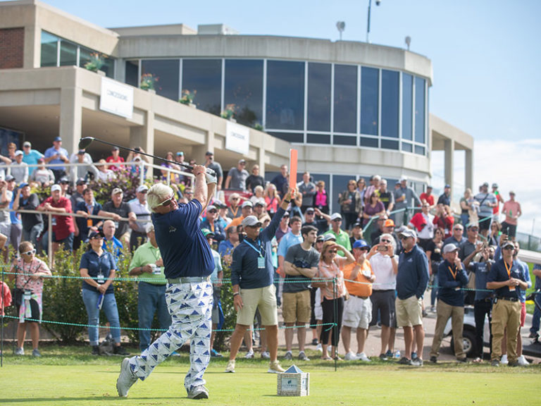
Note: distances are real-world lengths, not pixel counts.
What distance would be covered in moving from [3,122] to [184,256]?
20.2 m

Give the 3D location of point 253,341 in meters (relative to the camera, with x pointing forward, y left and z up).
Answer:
(14.22, 0.32, -2.53)

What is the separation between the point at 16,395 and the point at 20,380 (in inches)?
57.1

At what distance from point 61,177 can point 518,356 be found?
11.1 meters

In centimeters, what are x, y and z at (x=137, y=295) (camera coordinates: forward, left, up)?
(1359, 233, -162)

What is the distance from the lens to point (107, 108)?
76.9 ft

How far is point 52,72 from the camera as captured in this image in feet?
74.4

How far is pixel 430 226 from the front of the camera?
19.2 m

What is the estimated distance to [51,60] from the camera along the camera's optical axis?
28.4 metres

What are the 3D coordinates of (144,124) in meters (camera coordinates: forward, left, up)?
(25.77, 4.18, 2.60)

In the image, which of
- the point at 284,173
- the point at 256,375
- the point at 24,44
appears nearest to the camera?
the point at 256,375

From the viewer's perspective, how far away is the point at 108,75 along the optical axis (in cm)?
3231

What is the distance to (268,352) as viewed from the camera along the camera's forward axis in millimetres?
13023

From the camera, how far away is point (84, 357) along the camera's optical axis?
480 inches

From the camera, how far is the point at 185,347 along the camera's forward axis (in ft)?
45.8

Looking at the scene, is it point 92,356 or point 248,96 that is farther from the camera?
point 248,96

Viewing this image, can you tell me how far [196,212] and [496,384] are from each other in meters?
4.88

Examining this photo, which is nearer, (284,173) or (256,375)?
(256,375)

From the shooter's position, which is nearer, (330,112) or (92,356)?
(92,356)

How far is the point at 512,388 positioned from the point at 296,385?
3229 mm

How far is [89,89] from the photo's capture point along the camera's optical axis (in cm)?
2270

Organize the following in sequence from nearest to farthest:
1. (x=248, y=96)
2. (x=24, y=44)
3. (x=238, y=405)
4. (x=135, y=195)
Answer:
(x=238, y=405)
(x=135, y=195)
(x=24, y=44)
(x=248, y=96)

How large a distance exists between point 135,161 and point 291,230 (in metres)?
5.35
